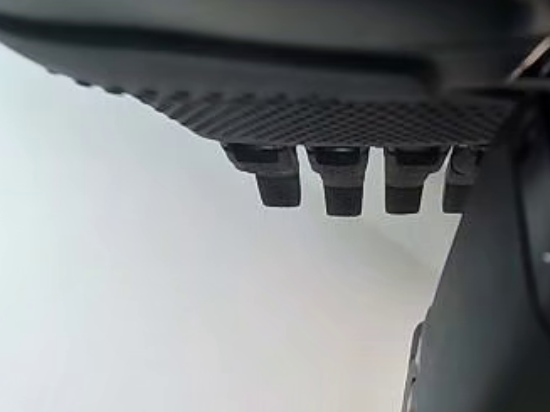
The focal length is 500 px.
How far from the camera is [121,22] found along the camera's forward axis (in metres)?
0.054

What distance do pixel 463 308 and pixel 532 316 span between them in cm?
1.4

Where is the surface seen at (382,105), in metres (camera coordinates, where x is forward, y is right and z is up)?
(0.063, 0.013, 0.013)

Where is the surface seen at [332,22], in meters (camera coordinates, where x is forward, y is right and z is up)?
(0.048, 0.005, 0.017)

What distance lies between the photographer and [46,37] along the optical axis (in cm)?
5.8

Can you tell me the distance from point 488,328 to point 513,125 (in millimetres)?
24

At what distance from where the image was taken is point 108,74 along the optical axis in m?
0.061

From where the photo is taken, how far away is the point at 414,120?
0.212 feet

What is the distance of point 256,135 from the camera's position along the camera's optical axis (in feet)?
0.281

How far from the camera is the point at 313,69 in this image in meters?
0.054

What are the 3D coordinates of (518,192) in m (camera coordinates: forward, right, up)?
(0.051, 0.026, 0.002)

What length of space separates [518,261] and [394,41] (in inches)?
1.01

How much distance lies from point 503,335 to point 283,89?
3.7cm

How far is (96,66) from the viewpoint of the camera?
6.0 centimetres

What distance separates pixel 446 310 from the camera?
68mm

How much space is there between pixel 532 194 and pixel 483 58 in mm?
14

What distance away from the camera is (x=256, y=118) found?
0.255ft
